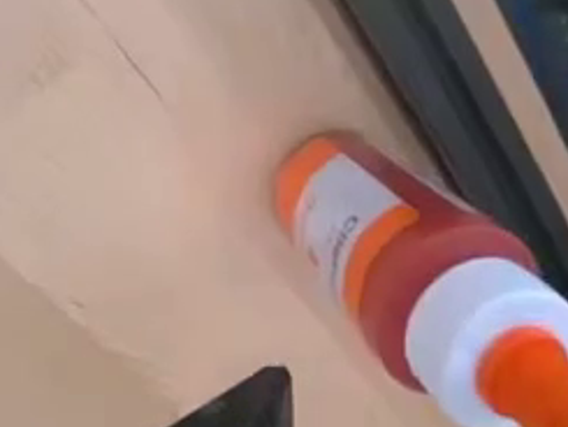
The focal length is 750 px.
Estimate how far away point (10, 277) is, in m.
0.186
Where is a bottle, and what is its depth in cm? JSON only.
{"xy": [471, 328], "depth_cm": 12.5}
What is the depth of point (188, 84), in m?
0.184
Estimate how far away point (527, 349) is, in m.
0.121
